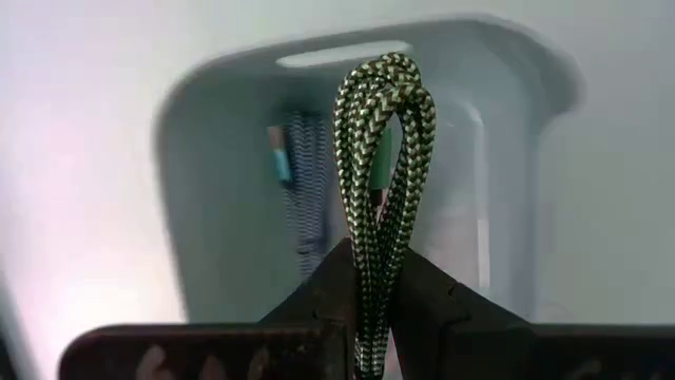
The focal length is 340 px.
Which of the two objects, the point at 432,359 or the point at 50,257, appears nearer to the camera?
the point at 432,359

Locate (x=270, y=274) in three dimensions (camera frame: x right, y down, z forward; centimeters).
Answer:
(-4.0, 4.7, 19.6)

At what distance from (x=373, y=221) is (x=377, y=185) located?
0.034 feet

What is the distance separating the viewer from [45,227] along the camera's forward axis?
258 millimetres

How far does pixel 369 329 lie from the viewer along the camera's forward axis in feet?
0.29

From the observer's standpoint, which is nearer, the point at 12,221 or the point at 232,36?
the point at 232,36

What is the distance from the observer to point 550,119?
0.17m

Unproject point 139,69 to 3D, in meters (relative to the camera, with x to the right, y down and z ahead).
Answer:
(-0.127, -0.078, 0.213)

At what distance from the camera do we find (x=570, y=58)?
16.4 centimetres

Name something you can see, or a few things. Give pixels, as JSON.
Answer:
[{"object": "teal tie", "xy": [301, 181]}, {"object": "green braided USB-C cable", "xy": [384, 201]}]

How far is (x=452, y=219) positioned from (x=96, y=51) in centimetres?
24.5

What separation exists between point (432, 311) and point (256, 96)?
13.5 centimetres

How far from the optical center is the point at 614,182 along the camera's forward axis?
0.17 meters

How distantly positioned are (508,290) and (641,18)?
148 millimetres

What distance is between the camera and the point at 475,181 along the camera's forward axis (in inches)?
7.29

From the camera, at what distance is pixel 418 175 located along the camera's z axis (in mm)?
82

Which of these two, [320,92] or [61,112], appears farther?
[61,112]

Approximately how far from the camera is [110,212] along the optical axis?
9.56 inches
